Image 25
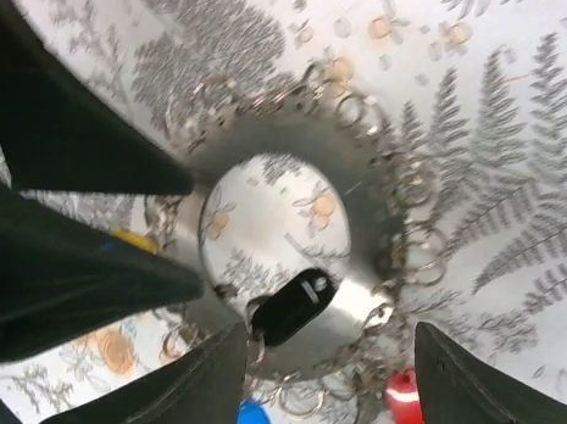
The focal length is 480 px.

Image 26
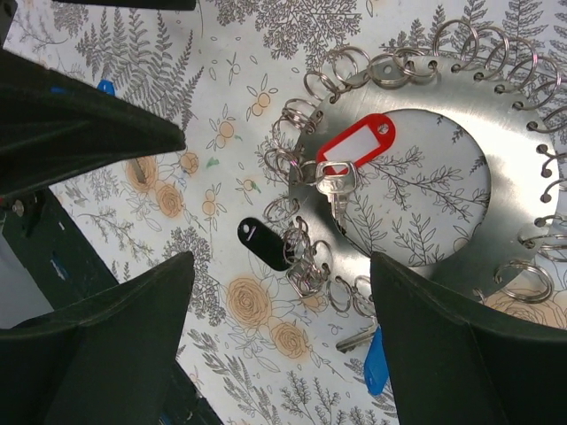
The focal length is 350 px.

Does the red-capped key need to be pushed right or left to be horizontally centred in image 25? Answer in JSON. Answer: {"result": "left"}
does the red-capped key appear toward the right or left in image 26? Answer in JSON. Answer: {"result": "right"}
